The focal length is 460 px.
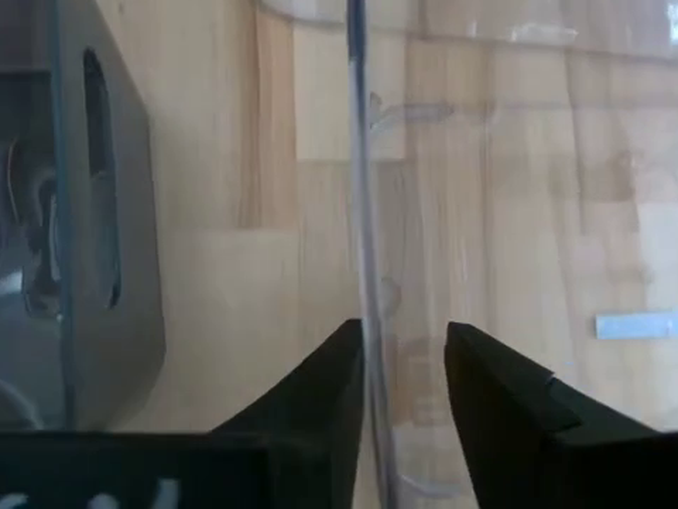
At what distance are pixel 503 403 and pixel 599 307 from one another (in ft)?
0.43

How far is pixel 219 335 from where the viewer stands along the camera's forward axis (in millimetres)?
163

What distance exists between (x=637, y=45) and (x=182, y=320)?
22.0 centimetres

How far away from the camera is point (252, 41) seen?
7.00 inches

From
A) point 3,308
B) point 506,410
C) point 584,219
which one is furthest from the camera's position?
point 584,219

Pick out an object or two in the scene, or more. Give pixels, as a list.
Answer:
- clear basket (359, 168)

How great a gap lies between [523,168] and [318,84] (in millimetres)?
88

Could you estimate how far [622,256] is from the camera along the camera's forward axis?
0.18 meters

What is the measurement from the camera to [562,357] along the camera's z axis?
0.17m

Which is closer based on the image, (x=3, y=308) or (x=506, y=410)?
(x=506, y=410)

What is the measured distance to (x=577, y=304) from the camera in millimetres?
175

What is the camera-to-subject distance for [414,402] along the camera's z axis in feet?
0.54

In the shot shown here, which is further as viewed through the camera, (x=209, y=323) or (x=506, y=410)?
(x=209, y=323)

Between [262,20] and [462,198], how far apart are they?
10.4 centimetres

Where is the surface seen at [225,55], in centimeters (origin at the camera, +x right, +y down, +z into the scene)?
(-4.3, -7.5, 17.6)

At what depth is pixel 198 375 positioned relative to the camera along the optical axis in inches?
6.32

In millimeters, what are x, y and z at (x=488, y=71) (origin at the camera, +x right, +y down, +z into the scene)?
(61, -75, 185)

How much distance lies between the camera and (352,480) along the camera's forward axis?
3.23 inches
